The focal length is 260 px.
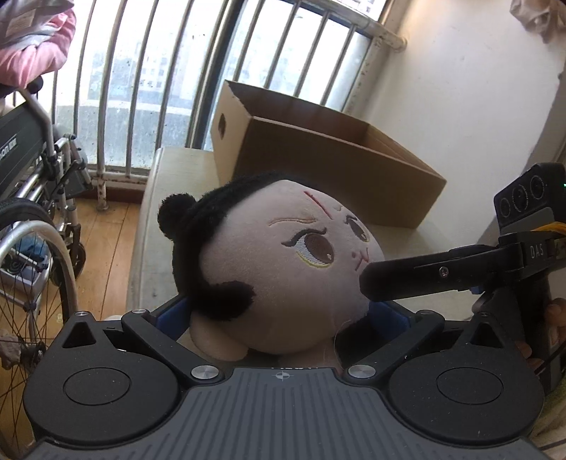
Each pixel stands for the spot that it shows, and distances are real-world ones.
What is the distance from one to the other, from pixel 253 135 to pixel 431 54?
2.788ft

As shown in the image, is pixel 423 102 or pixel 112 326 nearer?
pixel 112 326

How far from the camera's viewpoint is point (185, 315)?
116mm

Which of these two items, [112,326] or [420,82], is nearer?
[112,326]

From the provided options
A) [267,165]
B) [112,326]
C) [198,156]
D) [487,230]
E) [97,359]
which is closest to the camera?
[97,359]

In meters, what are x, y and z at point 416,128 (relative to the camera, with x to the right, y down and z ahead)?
(0.443, -0.353, 0.773)

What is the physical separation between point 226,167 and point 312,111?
0.278 m

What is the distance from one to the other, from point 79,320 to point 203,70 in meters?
0.846

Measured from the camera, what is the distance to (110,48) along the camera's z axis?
49.4 cm

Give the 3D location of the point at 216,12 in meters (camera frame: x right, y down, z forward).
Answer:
(-0.219, -0.678, 0.577)

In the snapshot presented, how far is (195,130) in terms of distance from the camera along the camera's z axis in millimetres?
813

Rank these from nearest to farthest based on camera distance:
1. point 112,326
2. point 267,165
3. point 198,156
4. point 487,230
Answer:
point 112,326
point 267,165
point 198,156
point 487,230

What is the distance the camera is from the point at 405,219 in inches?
15.81

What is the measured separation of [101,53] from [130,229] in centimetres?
60.9

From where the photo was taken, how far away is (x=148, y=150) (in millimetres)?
786

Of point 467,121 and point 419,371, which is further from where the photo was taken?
point 467,121

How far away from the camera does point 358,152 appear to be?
28.1 centimetres

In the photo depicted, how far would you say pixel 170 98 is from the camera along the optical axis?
2.314 ft

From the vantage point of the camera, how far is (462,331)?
0.245ft

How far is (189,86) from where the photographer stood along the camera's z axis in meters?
0.705

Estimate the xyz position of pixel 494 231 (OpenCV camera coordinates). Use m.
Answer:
(0.561, -0.001, 0.548)

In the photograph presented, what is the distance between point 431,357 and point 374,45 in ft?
3.466

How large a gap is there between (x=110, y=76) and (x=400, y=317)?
891 millimetres
